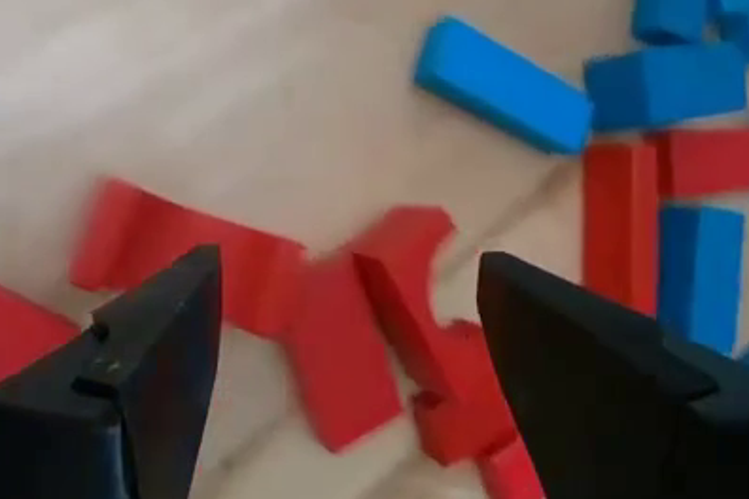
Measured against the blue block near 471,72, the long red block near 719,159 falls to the right in the image.
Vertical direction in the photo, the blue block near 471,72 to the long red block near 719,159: down.
